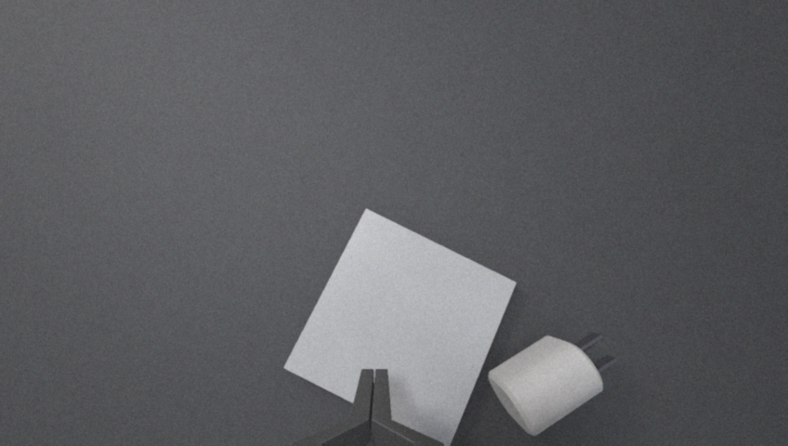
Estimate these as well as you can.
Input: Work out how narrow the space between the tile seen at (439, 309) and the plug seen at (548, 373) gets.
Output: roughly 0.2 inches
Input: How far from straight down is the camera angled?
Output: roughly 10 degrees
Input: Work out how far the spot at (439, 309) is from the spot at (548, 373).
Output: roughly 2.3 inches
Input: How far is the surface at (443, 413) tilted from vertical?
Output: roughly 90 degrees
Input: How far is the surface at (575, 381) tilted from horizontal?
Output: roughly 5 degrees
